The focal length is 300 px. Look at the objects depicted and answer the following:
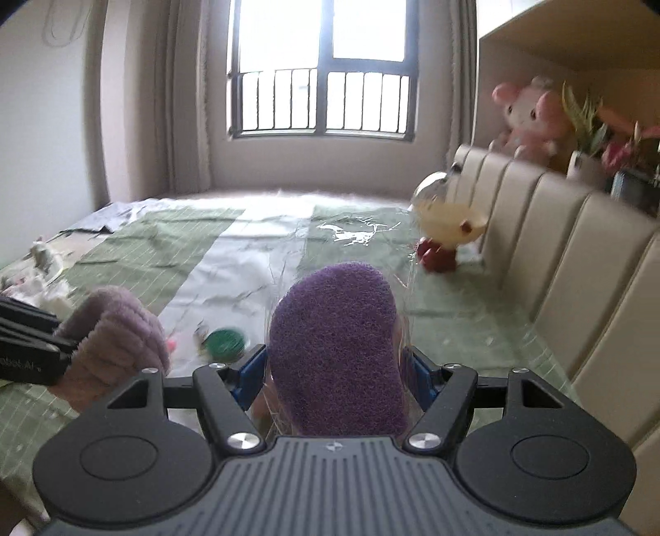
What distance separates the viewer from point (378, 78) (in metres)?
1.86

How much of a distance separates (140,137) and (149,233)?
134.6 cm

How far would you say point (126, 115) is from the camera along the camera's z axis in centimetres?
152.4

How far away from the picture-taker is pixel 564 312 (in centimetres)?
45.5

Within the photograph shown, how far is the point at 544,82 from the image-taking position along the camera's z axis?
846mm

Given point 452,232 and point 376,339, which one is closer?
point 376,339

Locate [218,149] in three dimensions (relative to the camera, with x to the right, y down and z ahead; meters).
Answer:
(-0.896, -0.989, 2.113)

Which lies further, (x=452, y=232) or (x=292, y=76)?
(x=292, y=76)

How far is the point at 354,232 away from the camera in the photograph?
3.403 ft

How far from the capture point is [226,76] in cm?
185.5

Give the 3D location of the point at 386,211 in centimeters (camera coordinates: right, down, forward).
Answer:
(21.6, -27.8, 126.0)

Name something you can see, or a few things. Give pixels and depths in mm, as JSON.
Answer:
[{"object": "purple sponge", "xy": [335, 350], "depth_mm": 103}, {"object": "green checked bed cover", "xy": [173, 252], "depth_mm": 885}]

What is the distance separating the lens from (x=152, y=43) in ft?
4.99

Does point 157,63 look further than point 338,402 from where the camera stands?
Yes

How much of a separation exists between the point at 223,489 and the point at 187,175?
2.48m

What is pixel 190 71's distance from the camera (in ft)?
5.66

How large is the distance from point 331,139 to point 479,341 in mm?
1886

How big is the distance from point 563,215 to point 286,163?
1981mm
